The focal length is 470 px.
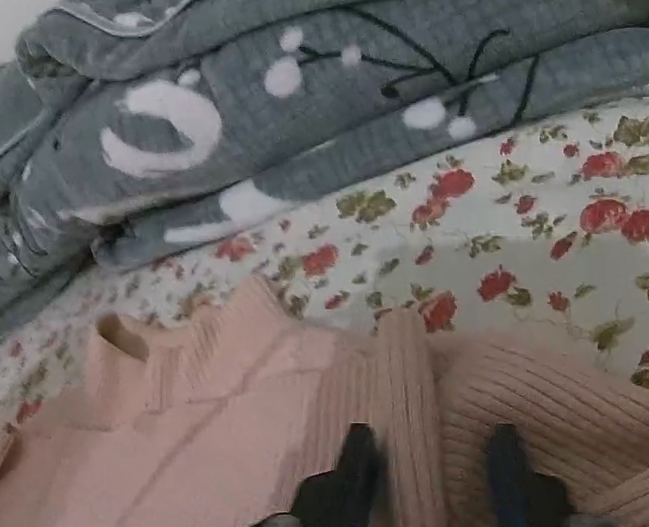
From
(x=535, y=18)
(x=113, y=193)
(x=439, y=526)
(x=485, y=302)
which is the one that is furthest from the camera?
(x=113, y=193)

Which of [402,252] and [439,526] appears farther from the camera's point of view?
[402,252]

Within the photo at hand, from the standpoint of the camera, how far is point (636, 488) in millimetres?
78

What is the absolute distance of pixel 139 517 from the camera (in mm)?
162

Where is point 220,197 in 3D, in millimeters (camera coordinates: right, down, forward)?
(-68, -43, 295)

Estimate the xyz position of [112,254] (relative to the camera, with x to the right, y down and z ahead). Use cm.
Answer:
(-18.4, -1.2, 37.3)

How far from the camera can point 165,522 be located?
0.15 m

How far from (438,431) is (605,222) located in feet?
0.35

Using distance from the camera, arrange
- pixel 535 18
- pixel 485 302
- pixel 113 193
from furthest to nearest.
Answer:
1. pixel 113 193
2. pixel 535 18
3. pixel 485 302

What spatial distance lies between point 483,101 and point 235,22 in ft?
0.49

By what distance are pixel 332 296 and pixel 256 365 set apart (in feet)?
0.15

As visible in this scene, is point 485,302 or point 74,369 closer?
point 485,302

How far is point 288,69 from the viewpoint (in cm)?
24.0

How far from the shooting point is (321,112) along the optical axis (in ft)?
0.81

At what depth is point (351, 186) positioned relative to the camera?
0.829 ft

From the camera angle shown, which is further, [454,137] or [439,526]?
[454,137]

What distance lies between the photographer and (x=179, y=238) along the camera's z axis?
314mm

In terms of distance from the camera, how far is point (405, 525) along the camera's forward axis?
0.09 metres

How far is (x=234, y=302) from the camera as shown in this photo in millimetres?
222

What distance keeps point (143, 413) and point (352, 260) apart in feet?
0.42

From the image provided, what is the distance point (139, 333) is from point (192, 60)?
166 millimetres

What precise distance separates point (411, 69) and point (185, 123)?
13.7 cm

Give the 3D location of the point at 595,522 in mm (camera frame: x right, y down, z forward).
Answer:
(47, 46, 63)
